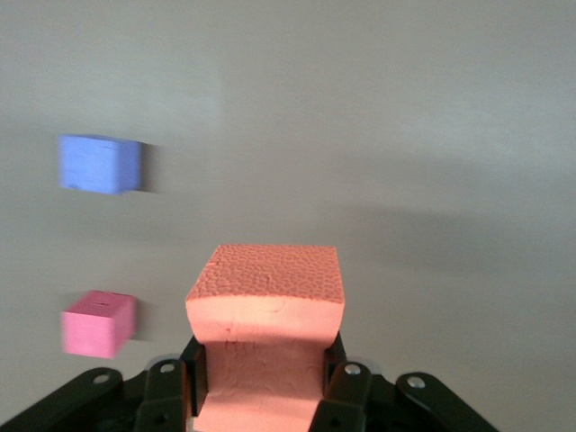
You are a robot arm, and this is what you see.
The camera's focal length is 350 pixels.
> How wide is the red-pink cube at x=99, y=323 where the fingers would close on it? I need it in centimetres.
About 9.7 cm across.
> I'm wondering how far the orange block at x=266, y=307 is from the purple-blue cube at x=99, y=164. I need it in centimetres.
Just about 33.2 cm.
